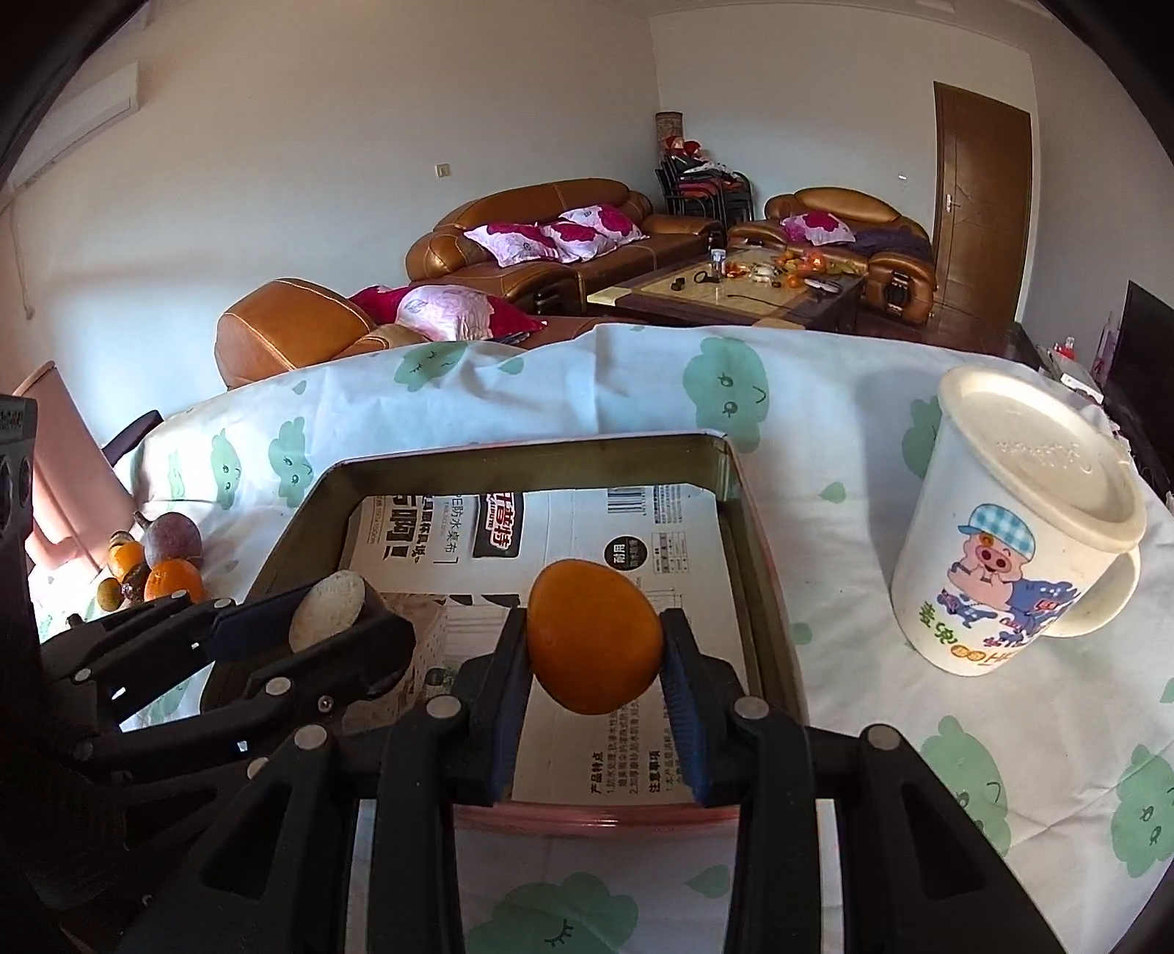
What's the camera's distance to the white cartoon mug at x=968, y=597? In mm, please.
Roughly 109 millimetres.
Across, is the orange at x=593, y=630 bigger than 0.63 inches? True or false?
True
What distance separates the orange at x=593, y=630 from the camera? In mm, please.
About 97 millimetres.
